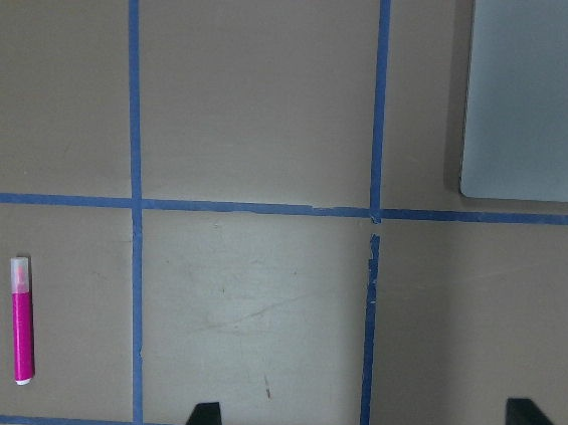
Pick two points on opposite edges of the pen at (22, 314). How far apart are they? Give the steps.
True size ~ 13.3 cm
Endpoints: (20, 256), (25, 383)
Size in the image = sqrt((25 - 20)**2 + (383 - 256)**2) = 127 px
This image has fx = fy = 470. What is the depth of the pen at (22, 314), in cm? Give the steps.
Depth = focal length * true size / size in the image = 470 * 13.3 / 127 = 49.2 cm
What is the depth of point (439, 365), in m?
0.485
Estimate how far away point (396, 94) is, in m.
0.452
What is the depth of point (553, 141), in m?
0.447
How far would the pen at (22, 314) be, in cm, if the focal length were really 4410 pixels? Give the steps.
Depth = focal length * true size / size in the image = 4410 * 13.3 / 127 = 461.8 cm
